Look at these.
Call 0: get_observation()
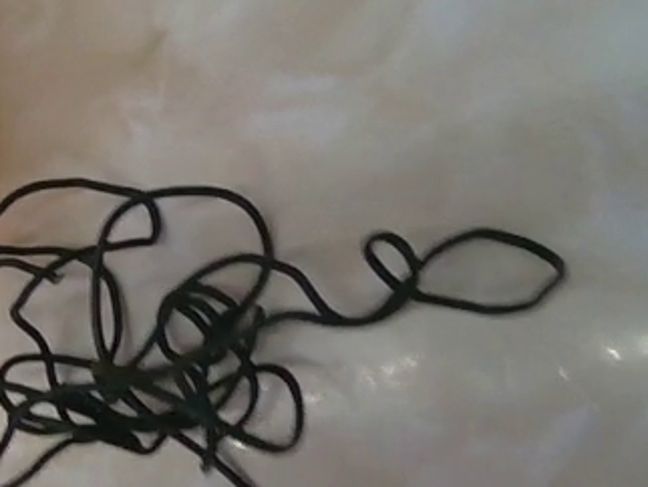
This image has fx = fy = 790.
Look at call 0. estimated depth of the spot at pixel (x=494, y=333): 0.142 m
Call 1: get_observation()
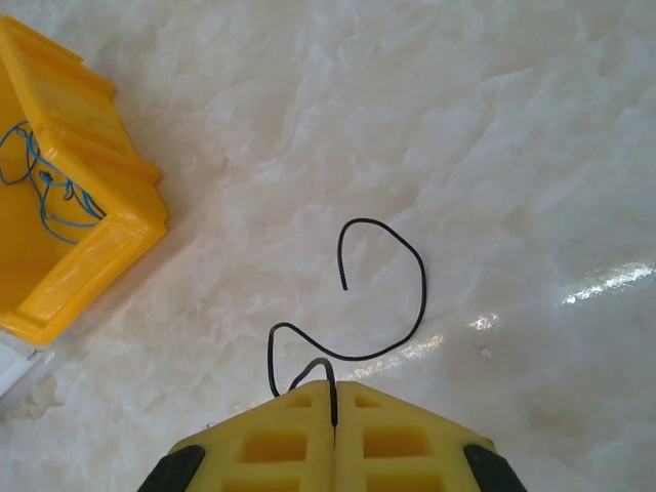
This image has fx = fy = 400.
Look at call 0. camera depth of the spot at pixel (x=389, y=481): 0.143 m
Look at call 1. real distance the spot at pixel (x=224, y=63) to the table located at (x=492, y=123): 0.171 m
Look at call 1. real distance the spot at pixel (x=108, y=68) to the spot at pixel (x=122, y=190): 0.149 m
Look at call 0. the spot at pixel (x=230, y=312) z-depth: 0.148 m
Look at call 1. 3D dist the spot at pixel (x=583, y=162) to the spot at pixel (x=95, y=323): 0.304 m
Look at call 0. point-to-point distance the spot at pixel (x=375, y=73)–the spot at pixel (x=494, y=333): 0.051 m
